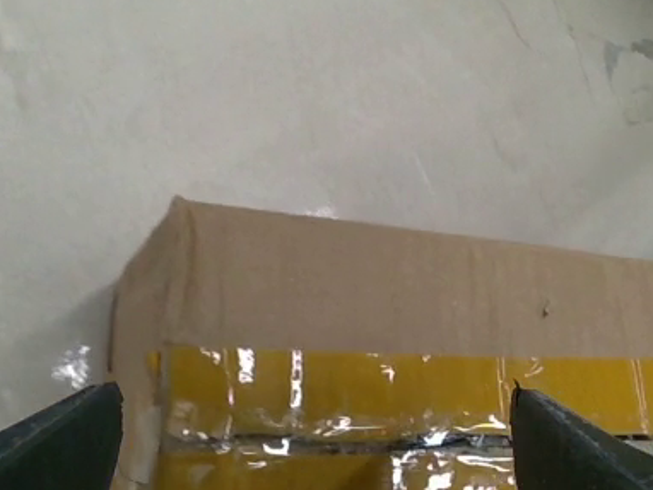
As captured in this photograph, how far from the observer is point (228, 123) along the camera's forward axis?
0.318m

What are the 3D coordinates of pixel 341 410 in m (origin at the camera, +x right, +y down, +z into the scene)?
(0.004, 0.040, 0.159)

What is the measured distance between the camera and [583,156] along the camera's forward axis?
0.405 metres

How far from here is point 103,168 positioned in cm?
29.1

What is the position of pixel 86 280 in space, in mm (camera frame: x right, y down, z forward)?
(-99, 15, 278)

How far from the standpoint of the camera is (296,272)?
0.162 m

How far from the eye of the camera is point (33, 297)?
0.269 meters

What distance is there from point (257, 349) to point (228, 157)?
0.176m

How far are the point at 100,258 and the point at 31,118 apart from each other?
0.213 ft

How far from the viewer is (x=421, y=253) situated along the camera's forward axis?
0.179 meters

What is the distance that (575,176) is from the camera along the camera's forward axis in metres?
0.399

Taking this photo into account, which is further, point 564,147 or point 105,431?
point 564,147

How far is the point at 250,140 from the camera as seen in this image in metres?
0.321

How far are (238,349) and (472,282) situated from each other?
0.228 feet

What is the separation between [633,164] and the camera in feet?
1.384

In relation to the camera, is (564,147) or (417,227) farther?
(564,147)

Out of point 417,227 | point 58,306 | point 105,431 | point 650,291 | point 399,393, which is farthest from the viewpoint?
point 417,227

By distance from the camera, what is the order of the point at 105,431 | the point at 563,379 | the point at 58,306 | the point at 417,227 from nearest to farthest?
1. the point at 105,431
2. the point at 563,379
3. the point at 58,306
4. the point at 417,227

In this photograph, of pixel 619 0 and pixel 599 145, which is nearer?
pixel 599 145

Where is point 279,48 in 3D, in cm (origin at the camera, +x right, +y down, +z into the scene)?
(-2.3, -9.7, 33.8)

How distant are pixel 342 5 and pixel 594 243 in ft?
0.654

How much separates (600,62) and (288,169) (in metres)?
0.235

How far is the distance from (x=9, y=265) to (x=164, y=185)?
0.072m
